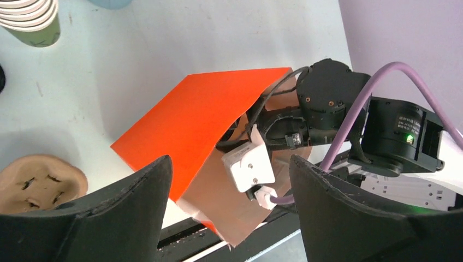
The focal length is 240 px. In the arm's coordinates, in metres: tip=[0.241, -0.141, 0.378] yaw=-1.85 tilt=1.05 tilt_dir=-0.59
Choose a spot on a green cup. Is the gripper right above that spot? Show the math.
Green cup: at (41, 38)
Where the gripper would land: (147, 155)
Gap right in the picture ≈ -0.171 m
Gap up in the picture ≈ 0.184 m
Picture right, in the arm's axes = (cos(yaw), sin(yaw)) = (cos(-1.85), sin(-1.85)) = (-0.276, -0.961)
Picture up, in the arm's axes = (-sin(yaw), cos(yaw)) = (0.961, -0.276)
Move = gap right × picture right + gap up × picture up = -0.171 × (-0.276, -0.961) + 0.184 × (0.961, -0.276) = (0.224, 0.114) m
New position = tip + move = (0.241, -0.141) + (0.224, 0.114) = (0.465, -0.027) m
Length of the move = √(0.224² + 0.114²) = 0.251 m
Lined up (within 0.02 m)? 0.251 ≥ 0.02, so no
